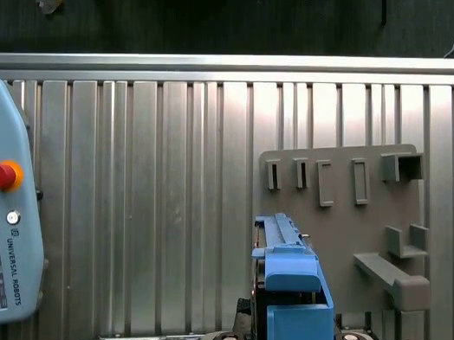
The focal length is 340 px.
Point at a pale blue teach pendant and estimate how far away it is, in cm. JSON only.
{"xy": [8, 244], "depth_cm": 40.0}
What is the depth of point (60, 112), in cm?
44.6
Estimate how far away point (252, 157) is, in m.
0.453
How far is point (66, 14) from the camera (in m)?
1.283
